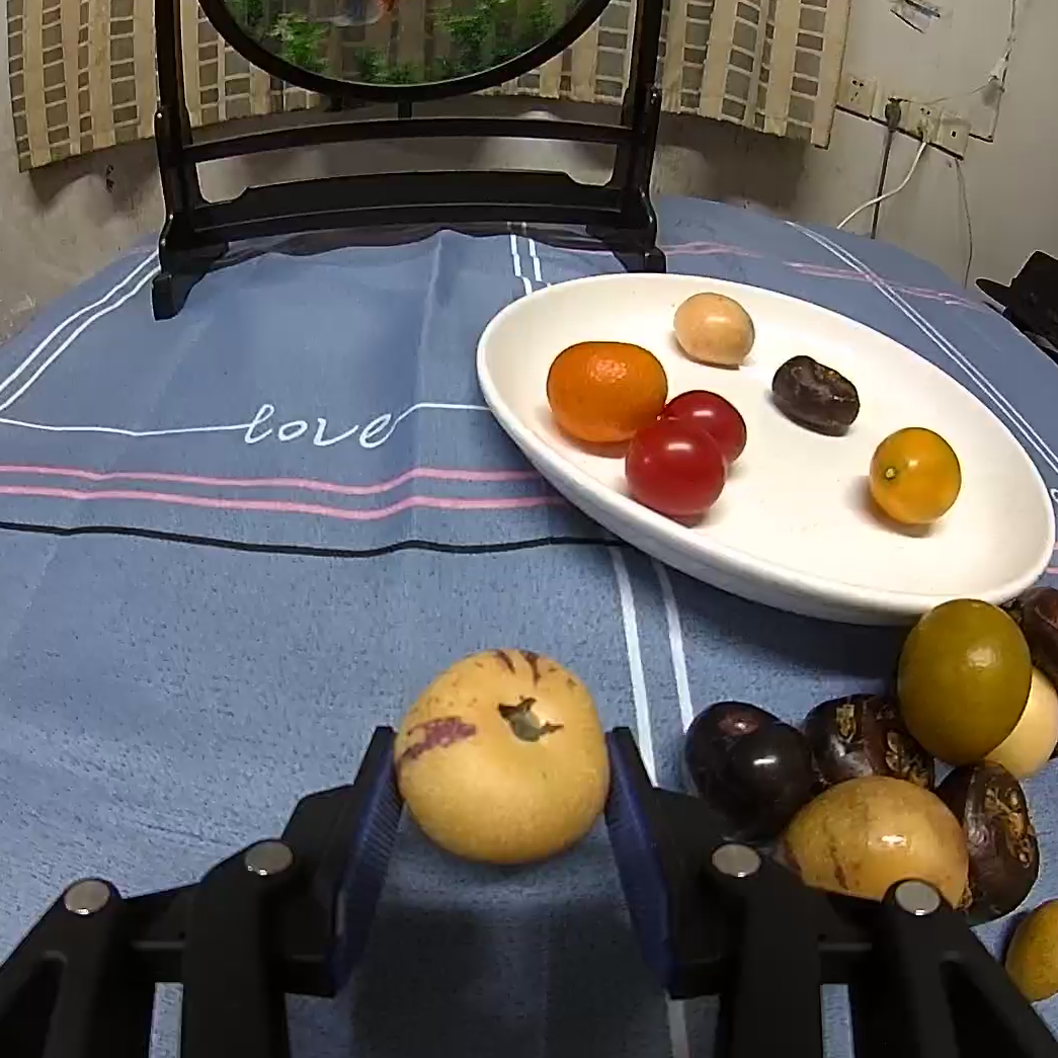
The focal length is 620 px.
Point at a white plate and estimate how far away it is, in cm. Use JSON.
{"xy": [794, 537], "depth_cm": 20.0}
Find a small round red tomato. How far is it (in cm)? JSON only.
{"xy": [676, 468], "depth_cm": 18.6}
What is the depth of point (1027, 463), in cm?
20.2
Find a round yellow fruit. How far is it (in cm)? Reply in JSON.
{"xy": [501, 746], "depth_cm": 10.1}
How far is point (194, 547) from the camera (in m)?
0.19
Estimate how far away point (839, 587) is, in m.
0.14
